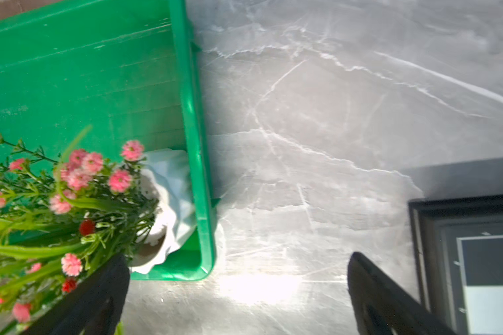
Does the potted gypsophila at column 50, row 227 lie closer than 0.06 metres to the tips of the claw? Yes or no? no
